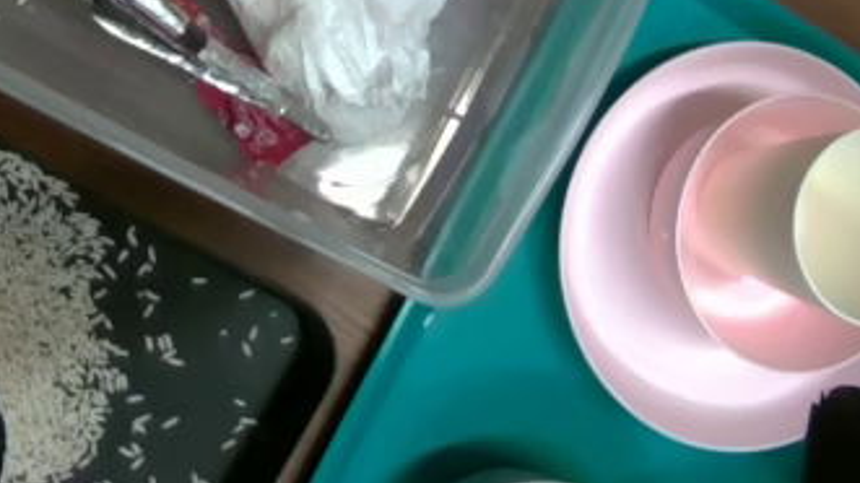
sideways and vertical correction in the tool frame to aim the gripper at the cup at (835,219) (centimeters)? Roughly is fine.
16 centimeters right and 10 centimeters down
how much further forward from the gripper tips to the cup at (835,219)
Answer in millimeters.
206 millimeters
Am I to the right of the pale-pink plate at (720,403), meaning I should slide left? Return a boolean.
False
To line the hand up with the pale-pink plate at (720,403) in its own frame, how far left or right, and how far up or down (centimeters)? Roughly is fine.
15 centimeters right and 22 centimeters down
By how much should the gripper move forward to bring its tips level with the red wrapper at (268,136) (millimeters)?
235 millimeters
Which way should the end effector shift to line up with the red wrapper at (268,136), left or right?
Left
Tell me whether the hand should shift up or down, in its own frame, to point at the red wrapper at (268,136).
Down
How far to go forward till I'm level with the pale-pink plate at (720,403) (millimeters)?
226 millimeters
